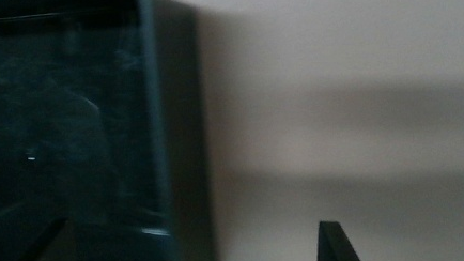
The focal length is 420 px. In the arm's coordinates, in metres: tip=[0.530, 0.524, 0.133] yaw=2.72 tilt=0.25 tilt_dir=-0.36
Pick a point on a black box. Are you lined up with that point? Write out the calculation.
Black box: at (41, 105)
Going straight down, the gripper lands at: (257, 140)
Error right in the picture ~ -0.172 m
Error up in the picture ~ 0.020 m
Picture right, in the arm's axes = (cos(yaw), sin(yaw)) = (cos(2.72), sin(2.72)) = (-0.912, 0.409)
Picture up, in the arm's axes = (-sin(yaw), cos(yaw)) = (-0.409, -0.912)
Move = error right * picture right + error up * picture up = -0.172 * (-0.912, 0.409) + 0.020 * (-0.409, -0.912) = (0.149, -0.089) m
Target = tip + move = (0.530, 0.524) + (0.149, -0.089) = (0.679, 0.435) m
Distance to move = sqrt(0.149**2 + (-0.089)**2) = 0.174 m
Lined up (within 0.02 m)? 0.174 >= 0.02, so no
